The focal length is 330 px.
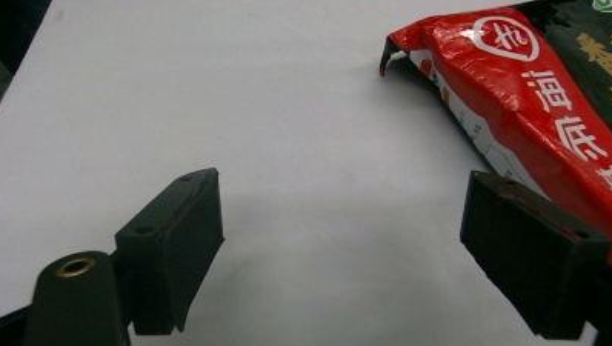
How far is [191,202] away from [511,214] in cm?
7.1

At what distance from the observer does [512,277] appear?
0.238 feet

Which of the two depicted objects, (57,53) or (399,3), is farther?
(399,3)

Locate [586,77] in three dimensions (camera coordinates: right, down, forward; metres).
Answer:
(0.112, -0.038, 0.131)

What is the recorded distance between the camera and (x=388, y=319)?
106mm

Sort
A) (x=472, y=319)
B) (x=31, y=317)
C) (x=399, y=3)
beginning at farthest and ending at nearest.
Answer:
(x=399, y=3), (x=472, y=319), (x=31, y=317)

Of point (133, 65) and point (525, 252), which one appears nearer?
point (525, 252)

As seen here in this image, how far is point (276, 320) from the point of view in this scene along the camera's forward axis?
105 mm

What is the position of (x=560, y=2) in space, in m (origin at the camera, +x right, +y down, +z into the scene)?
(0.122, -0.082, 0.157)

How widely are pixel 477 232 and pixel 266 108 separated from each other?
0.11m

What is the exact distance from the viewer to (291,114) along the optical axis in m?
0.16

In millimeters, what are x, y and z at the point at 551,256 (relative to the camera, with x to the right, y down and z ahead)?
(46, 16, 62)

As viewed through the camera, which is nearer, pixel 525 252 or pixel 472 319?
pixel 525 252

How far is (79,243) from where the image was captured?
119 mm

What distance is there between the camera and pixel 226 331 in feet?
0.34

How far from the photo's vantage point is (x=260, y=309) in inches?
4.22

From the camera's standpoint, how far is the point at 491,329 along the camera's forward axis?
0.10 m

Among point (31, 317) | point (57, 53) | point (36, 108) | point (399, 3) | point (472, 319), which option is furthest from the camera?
point (399, 3)

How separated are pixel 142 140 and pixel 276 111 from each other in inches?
2.38

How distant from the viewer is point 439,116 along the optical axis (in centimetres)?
15.7

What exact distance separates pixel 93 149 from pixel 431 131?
0.15 metres

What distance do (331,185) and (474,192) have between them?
0.06 meters

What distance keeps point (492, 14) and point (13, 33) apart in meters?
1.33
